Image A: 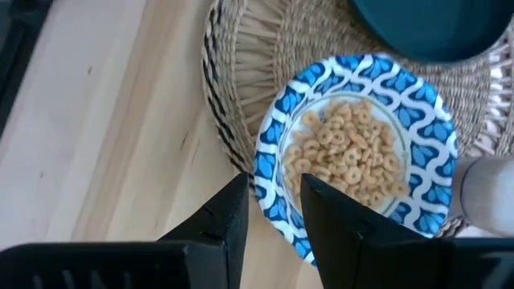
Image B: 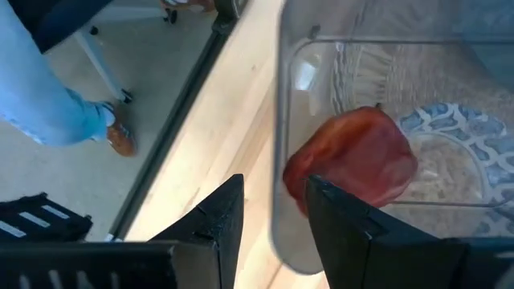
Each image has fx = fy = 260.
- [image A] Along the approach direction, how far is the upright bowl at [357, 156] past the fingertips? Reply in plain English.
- Something like 4.8 inches.
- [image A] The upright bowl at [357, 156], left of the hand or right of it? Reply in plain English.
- Right, I think.
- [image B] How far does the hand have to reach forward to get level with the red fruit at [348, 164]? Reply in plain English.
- Estimated 1.4 inches.
